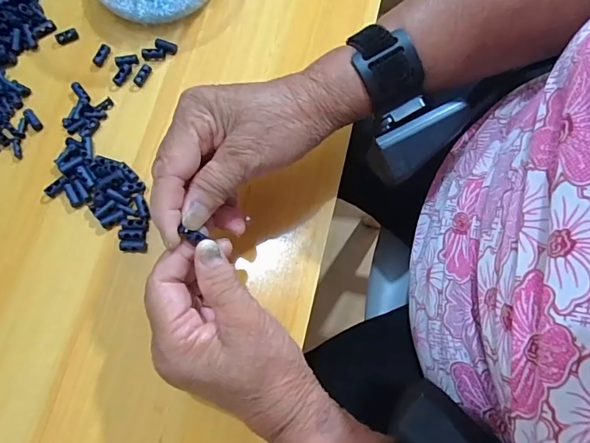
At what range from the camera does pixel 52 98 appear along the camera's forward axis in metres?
0.365

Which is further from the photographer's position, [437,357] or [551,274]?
[437,357]

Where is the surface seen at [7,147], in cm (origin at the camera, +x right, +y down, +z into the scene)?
(-23.3, -6.0, 35.1)

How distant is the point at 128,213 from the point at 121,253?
30 millimetres

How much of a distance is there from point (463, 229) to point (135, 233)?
23.1cm

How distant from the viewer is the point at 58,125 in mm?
355

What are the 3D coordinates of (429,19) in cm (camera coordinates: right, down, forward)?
(8.0, -12.0, 25.8)

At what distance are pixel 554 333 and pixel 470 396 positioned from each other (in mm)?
106

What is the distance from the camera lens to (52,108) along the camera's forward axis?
0.361m

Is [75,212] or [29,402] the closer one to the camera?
[29,402]

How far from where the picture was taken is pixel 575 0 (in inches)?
9.76

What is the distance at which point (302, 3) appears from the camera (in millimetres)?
392

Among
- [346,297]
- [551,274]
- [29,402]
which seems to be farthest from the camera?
[346,297]

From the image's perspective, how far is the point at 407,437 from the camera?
22.5 centimetres

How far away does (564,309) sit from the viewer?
0.174 m

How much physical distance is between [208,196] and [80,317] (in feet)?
0.480

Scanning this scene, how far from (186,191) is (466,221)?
0.575 ft

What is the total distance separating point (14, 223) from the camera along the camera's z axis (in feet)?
1.097

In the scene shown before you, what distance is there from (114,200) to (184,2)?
18.3 cm

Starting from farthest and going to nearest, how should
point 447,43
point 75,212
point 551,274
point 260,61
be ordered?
1. point 260,61
2. point 75,212
3. point 447,43
4. point 551,274

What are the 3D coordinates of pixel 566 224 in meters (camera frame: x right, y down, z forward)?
(0.112, 0.001, 0.179)

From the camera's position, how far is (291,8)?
390mm

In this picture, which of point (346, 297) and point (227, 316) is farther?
point (346, 297)
